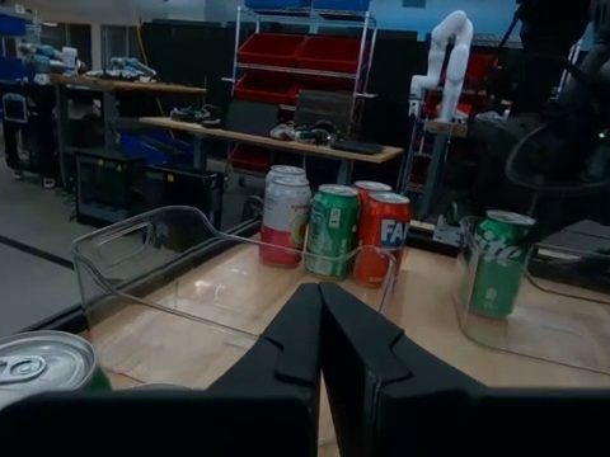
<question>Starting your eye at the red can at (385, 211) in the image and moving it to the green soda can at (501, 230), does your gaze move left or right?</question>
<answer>right</answer>
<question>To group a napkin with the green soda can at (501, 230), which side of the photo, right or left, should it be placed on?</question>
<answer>right</answer>
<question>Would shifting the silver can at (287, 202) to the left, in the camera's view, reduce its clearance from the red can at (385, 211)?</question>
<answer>no</answer>
